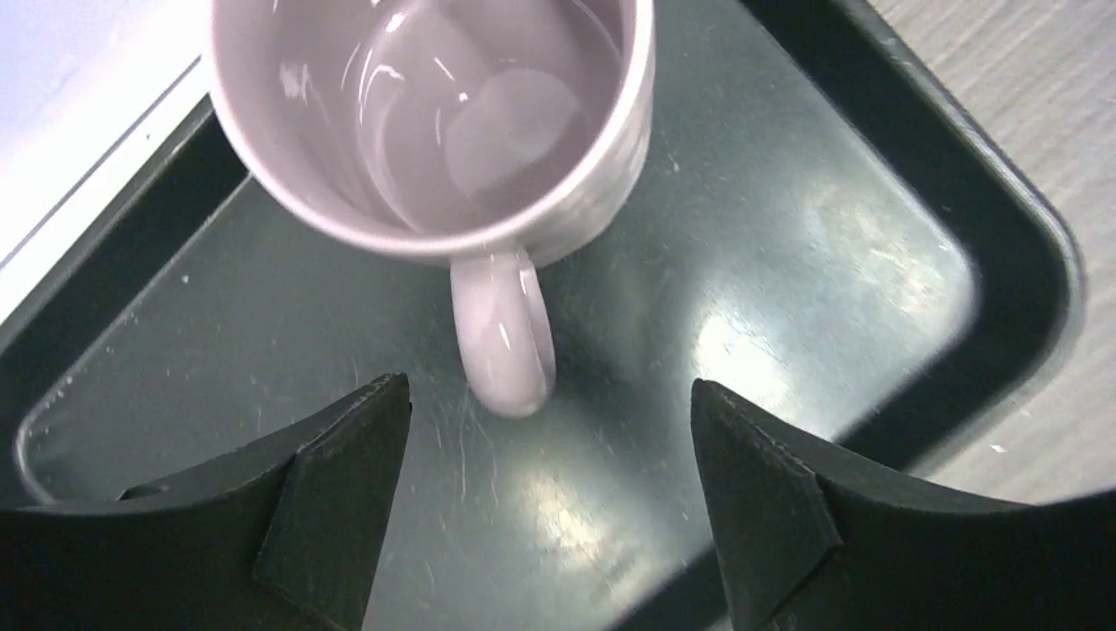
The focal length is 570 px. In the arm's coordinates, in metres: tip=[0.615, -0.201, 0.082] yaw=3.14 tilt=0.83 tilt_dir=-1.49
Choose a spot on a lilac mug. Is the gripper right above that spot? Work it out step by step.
Lilac mug: pixel (436, 121)
Going straight down, the gripper lands at: (563, 362)
Offset right in the image ≈ -0.042 m
Offset up in the image ≈ 0.082 m
Image right, in the arm's axes = (cos(yaw), sin(yaw)) = (cos(3.14), sin(3.14)) = (-1.000, 0.002)
Image up, in the arm's axes = (-sin(yaw), cos(yaw)) = (-0.002, -1.000)
Move = offset right * image right + offset up * image up = -0.042 * (-1.000, 0.002) + 0.082 * (-0.002, -1.000) = (0.042, -0.082) m
Target = tip + move = (0.615, -0.201) + (0.042, -0.082) = (0.657, -0.283) m
Length of the move = sqrt(0.042^2 + (-0.082)^2) = 0.092 m
Lined up (within 0.02 m)? 0.092 >= 0.02, so no
